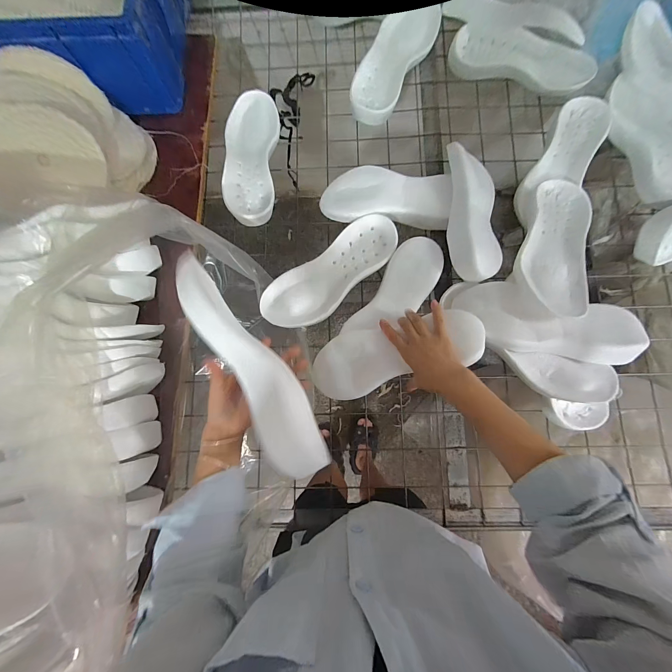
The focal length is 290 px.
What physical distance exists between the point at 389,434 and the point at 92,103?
52.14 inches

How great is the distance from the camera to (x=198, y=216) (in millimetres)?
606

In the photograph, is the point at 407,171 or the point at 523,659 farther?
the point at 407,171

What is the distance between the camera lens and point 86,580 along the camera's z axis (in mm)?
358

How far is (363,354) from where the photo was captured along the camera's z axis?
20.09 inches

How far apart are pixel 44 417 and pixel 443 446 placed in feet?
2.046

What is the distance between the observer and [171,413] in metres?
0.537

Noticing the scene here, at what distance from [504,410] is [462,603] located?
0.202m

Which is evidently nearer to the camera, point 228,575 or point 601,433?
point 228,575

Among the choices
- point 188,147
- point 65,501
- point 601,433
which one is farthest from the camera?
point 601,433

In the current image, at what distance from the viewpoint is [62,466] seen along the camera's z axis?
1.269ft

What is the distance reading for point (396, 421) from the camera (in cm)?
126.9

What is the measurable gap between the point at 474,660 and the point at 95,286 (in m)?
0.659

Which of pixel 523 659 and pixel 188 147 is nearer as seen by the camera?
pixel 523 659

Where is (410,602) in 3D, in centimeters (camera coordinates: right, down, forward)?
(5.9, 21.2, 23.2)

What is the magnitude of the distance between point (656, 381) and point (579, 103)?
2.123ft

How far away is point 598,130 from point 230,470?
902 mm

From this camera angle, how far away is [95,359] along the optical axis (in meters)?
0.439

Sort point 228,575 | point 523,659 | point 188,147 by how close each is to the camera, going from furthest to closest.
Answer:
1. point 188,147
2. point 228,575
3. point 523,659

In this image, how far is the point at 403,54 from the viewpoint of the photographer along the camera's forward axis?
62.5 cm

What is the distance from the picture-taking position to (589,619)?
214mm

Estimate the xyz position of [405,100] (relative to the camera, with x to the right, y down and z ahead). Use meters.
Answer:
(0.154, -0.523, 0.648)

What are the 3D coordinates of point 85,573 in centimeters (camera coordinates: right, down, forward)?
(-30.9, 29.4, 36.0)
